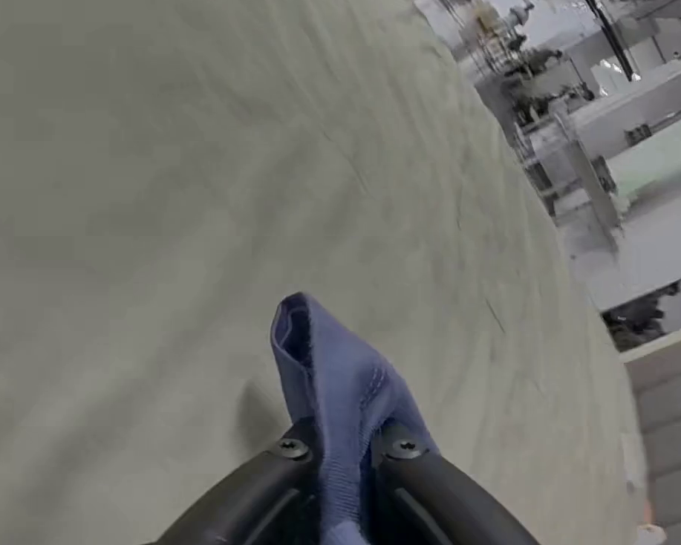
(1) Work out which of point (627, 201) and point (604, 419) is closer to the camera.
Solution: Going with point (604, 419).
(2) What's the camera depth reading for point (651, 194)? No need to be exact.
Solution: I'd say 130 in.
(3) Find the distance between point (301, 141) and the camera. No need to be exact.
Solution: Somewhere near 10 in.
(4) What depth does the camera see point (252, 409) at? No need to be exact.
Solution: The camera is 6 in from point (252, 409).
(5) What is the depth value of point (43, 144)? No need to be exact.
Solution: Depth: 5 in.
